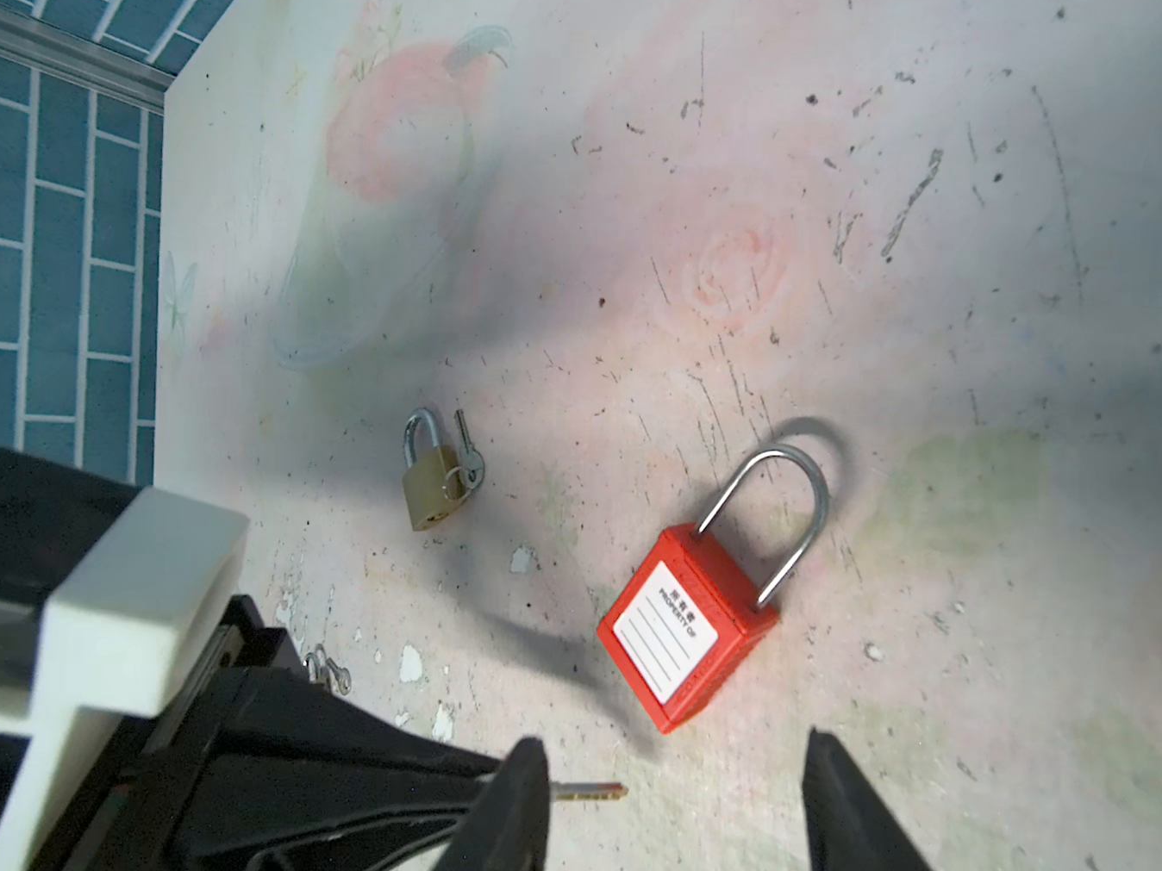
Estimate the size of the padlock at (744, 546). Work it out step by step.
Physical size ≈ 8.5 cm
Edges: (628, 683), (816, 464)
Size in the image = √((816 − 628)² + (683 − 464)²) = 289 px
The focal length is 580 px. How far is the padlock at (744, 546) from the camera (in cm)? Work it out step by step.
Distance = focal length × physical size / size in the image = 580 × 8.5 / 289 = 17.1 cm
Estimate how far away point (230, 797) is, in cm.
14.7
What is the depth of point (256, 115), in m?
0.443
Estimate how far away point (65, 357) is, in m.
0.585
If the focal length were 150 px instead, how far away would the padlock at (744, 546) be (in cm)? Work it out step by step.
Distance = focal length × physical size / size in the image = 150 × 8.5 / 289 = 4.4 cm
